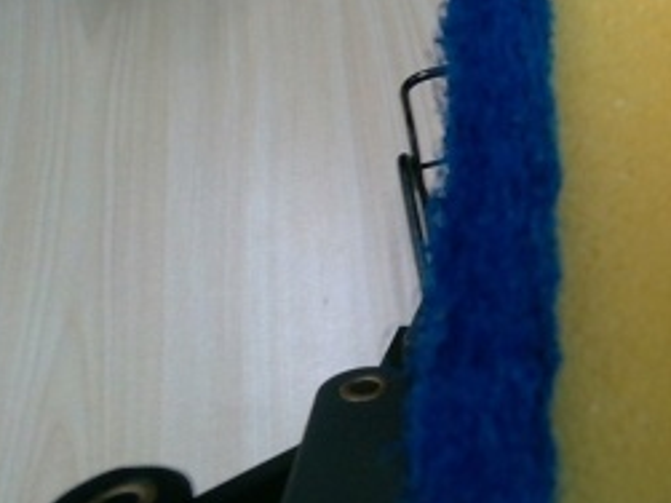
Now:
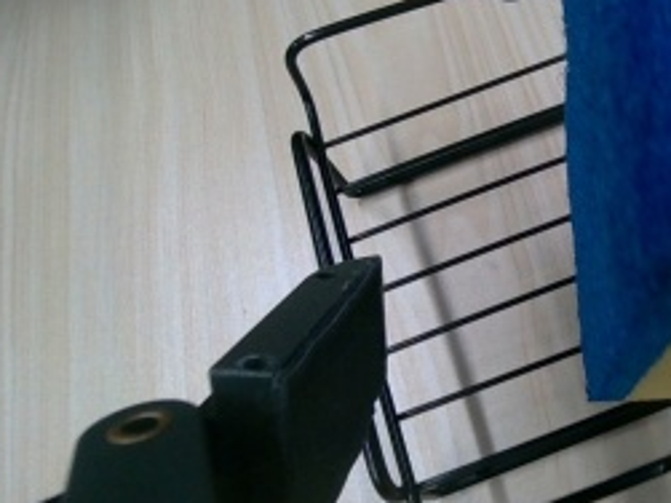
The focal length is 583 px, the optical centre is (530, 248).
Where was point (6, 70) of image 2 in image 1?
[110, 42]
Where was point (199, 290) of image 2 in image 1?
[284, 275]
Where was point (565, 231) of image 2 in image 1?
hidden
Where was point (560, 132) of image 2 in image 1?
hidden
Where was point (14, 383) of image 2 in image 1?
[114, 340]
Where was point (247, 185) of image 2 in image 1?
[332, 183]
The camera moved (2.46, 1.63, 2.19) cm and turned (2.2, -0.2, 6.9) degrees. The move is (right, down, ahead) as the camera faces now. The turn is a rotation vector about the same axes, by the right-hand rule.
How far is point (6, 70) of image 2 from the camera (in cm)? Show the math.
Match in image 1: (110, 42)
Lens distortion: small
Without the rotation = (110, 42) rotated by (-2.2, 0.2, -6.9) degrees = (98, 118)
Disparity in x = 98 - 6 = 92 px
Pixels from centre = 98 - 530 = -432 px
Depth = (focal length · move right - pixels from centre · move ahead) / disparity = (583 · 2.46 - (-432) · 2.19) / 92 = (1434.18 - (-946.08)) / 92 = 2380.26 / 92 = 25.9 cm
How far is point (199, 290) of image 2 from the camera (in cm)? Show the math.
Match in image 1: (284, 275)
Lens distortion: small
Without the rotation = (284, 275) rotated by (-2.2, 0.2, -6.9) degrees = (292, 327)
Disparity in x = 292 - 199 = 93 px
Pixels from centre = 292 - 530 = -238 px
Depth = (focal length · move right - pixels from centre · move ahead) / disparity = (583 · 2.46 - (-238) · 2.19) / 93 = (1434.18 - (-521.22)) / 93 = 1955.4 / 93 = 21.0 cm
